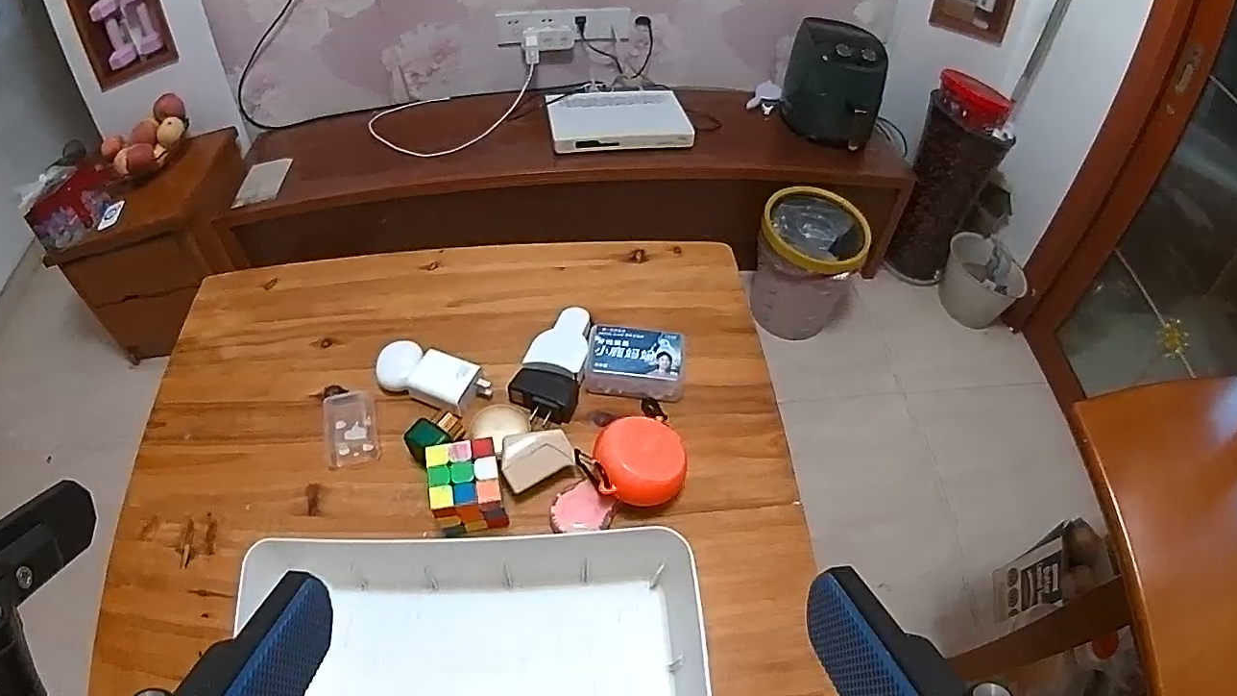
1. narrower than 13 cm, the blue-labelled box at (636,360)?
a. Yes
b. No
a
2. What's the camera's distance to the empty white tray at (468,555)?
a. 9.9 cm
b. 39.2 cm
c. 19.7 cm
b
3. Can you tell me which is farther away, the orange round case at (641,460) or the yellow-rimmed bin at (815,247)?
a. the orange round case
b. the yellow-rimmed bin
b
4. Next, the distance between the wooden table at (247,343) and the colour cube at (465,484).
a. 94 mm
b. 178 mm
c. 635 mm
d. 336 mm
d
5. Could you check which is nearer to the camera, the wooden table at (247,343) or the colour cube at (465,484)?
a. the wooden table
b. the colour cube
b
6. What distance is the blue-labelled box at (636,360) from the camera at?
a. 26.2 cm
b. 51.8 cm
b
